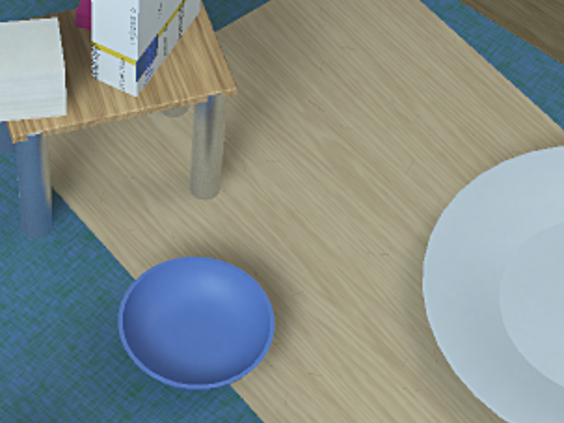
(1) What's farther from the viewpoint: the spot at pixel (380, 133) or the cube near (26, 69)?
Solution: The spot at pixel (380, 133).
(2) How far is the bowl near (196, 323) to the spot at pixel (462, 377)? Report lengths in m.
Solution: ~0.18 metres.
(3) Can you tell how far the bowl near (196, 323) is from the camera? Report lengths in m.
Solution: ~1.39 metres.
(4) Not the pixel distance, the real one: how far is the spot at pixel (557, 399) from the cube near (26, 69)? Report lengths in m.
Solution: ~0.42 metres.
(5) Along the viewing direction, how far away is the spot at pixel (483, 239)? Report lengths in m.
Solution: ~1.44 metres.
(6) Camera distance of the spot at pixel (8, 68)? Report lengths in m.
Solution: ~1.30 metres.
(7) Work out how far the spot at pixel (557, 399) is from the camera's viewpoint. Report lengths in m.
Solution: ~1.37 metres.
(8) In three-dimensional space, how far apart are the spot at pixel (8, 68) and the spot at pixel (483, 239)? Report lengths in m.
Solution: ~0.37 metres.
